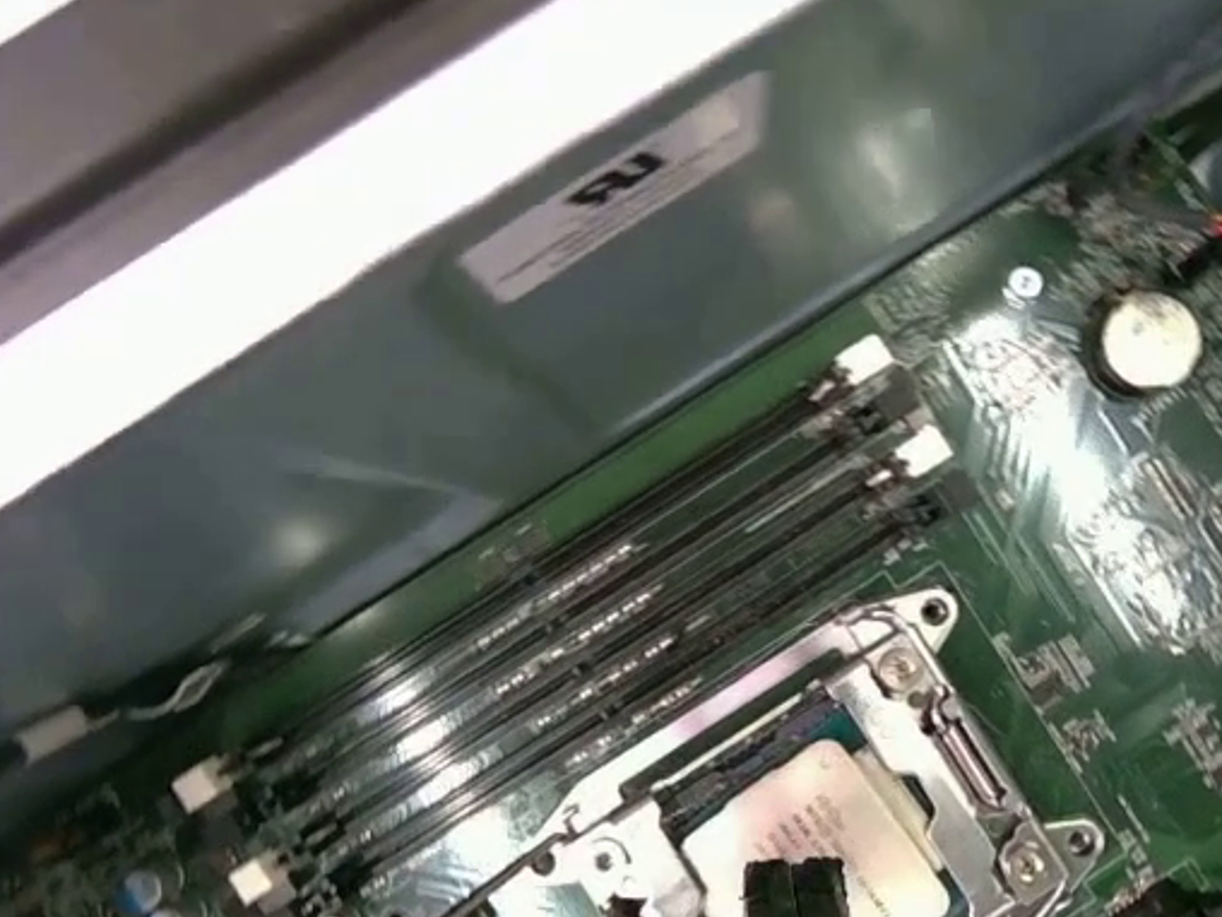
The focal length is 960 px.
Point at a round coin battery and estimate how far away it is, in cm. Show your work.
Location: (1146, 340)
Edge pixels: (1088, 345), (1203, 345)
Apparent size = 1203 - 1088 = 115 px
True size: about 2.3 cm
Depth = focal length * true size / apparent size = 960 * 2.3 / 115 = 19.2 cm
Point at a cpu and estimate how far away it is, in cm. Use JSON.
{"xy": [862, 833], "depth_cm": 18.7}
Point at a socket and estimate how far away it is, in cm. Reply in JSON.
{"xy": [982, 778], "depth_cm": 19.0}
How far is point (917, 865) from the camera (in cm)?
18.7
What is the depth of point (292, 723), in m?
0.194
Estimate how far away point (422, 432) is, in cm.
11.9
